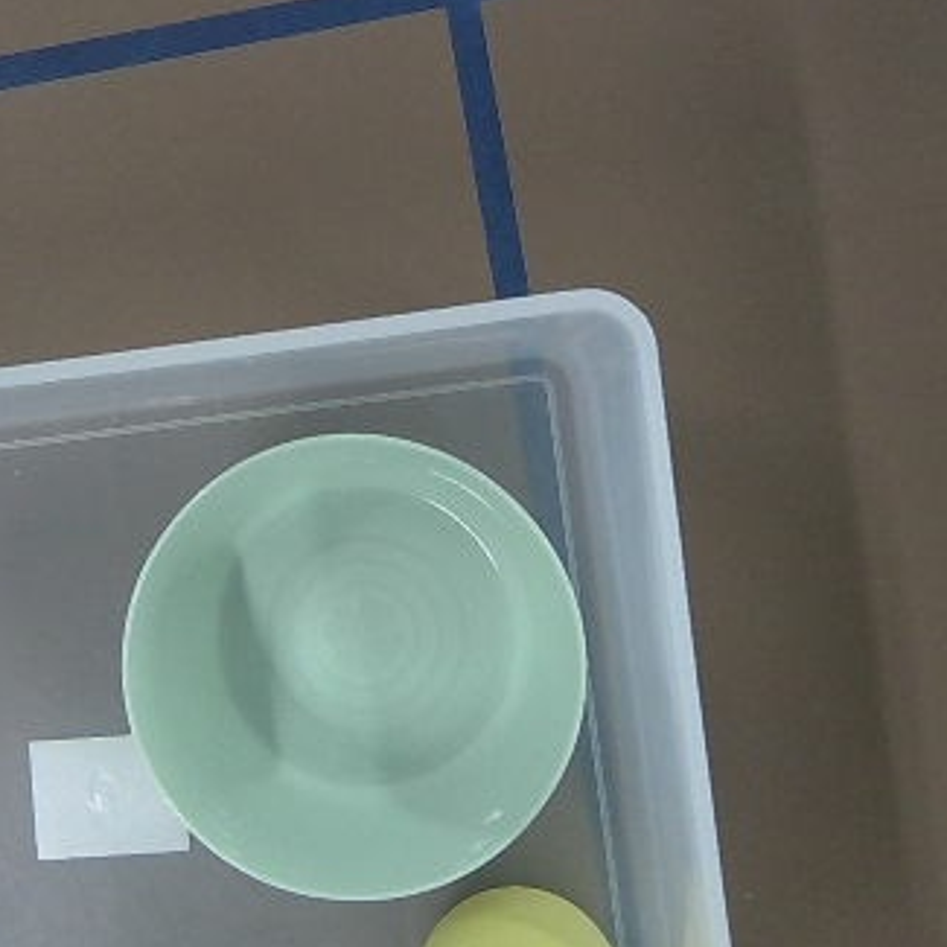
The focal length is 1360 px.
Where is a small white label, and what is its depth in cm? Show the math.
Position in the image: (100, 802)
Opposite edges: (104, 740), (112, 856)
Apparent span = sqrt((112 - 104)^2 + (856 - 740)^2) = 116 px
Real span ≈ 3.4 cm
Depth = focal length * real span / apparent span = 1360 * 3.4 / 116 = 39.9 cm
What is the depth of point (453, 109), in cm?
39.2
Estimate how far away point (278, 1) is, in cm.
39.3
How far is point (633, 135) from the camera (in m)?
0.390
